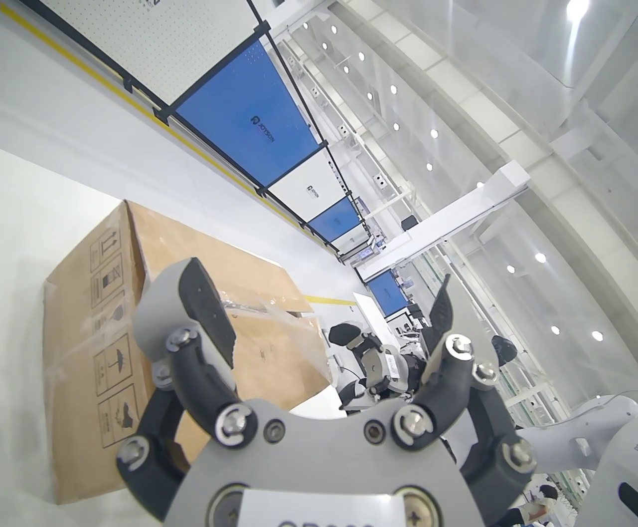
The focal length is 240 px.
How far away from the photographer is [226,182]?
2539mm

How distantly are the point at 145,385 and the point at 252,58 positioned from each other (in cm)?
257.5

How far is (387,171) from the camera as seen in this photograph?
8483 mm

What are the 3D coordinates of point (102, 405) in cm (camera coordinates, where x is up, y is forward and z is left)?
(-10.8, 16.8, 17.0)

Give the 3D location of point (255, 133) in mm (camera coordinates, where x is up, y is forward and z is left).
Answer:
(1408, 2542, 755)

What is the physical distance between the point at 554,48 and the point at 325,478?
966.9cm

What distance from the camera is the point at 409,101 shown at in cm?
807.3

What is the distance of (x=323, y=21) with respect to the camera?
8.76 metres

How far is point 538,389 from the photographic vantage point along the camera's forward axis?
6.80 m

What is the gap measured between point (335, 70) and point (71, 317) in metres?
11.28

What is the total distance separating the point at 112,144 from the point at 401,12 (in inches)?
429.48

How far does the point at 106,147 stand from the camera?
1262 millimetres

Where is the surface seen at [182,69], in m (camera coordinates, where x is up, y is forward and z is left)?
(1.522, 1.764, 1.129)

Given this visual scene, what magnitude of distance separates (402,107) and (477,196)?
4.23m

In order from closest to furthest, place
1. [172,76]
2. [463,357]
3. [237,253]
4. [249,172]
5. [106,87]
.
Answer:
[463,357]
[237,253]
[106,87]
[172,76]
[249,172]

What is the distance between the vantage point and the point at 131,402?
158mm

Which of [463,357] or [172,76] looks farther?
[172,76]

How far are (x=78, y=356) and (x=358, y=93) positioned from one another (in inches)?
417.40

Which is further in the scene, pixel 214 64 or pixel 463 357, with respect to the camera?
pixel 214 64

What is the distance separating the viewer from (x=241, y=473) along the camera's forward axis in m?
0.05

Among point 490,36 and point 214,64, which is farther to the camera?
point 490,36

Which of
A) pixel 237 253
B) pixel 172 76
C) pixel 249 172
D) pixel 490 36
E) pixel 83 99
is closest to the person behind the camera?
pixel 237 253

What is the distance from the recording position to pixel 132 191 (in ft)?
4.18
